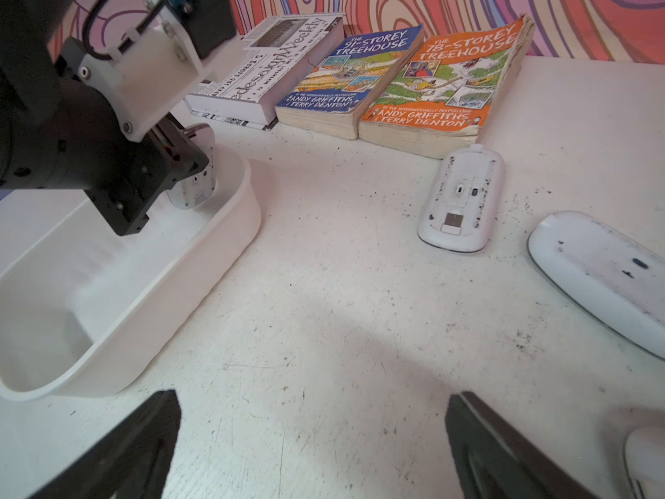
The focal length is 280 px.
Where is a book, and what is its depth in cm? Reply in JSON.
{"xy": [333, 96], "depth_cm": 36.7}
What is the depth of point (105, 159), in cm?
17.7
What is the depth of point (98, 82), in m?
0.17
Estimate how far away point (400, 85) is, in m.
0.35
